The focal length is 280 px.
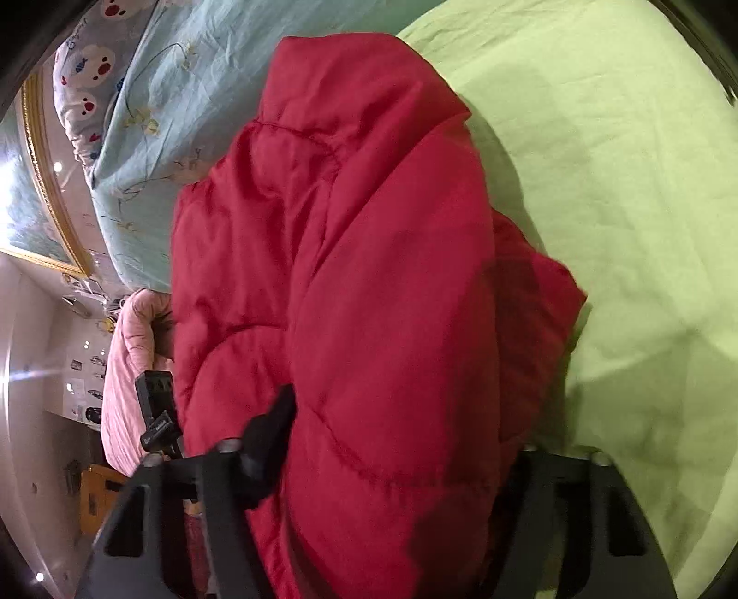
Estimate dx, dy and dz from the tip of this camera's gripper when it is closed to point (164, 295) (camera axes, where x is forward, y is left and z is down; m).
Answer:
(0.572, 0.643, -0.097)

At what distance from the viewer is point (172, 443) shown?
1.031ft

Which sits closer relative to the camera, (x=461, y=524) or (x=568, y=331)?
(x=461, y=524)

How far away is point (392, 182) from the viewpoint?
2.94 inches

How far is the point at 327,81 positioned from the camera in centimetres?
8.6

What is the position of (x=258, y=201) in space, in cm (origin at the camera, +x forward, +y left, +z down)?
(11.6, 5.3, -5.2)

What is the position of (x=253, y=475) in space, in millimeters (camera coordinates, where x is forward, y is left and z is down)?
(67, 35, 46)

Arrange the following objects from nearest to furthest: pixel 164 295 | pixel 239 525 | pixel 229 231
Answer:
1. pixel 239 525
2. pixel 229 231
3. pixel 164 295

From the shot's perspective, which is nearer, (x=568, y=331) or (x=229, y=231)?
(x=568, y=331)

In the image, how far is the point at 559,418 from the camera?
0.077m

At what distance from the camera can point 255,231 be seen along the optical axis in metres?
0.113

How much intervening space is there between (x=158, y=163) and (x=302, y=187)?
13.45 inches

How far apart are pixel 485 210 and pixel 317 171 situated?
6.4 cm

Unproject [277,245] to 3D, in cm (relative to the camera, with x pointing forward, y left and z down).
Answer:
(11.1, 4.0, -2.9)

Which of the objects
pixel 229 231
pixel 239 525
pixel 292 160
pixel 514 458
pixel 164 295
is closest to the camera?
pixel 239 525

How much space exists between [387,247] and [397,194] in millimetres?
16

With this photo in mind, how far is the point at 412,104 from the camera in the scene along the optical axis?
7.7cm

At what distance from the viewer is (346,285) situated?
7.5cm

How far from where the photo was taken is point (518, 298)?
0.074m

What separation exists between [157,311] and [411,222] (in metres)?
0.925

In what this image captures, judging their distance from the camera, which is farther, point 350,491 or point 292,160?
point 292,160

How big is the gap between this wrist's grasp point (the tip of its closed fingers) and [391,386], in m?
0.070

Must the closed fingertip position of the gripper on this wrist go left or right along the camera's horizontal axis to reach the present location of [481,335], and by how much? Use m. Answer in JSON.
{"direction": "right", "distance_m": 0.024}

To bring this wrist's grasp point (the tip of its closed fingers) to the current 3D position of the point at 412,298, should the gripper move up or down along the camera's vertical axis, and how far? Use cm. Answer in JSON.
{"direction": "up", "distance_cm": 4.0}

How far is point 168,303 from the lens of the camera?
2.360ft

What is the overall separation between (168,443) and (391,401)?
42.9cm

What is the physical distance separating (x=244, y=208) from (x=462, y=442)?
126mm
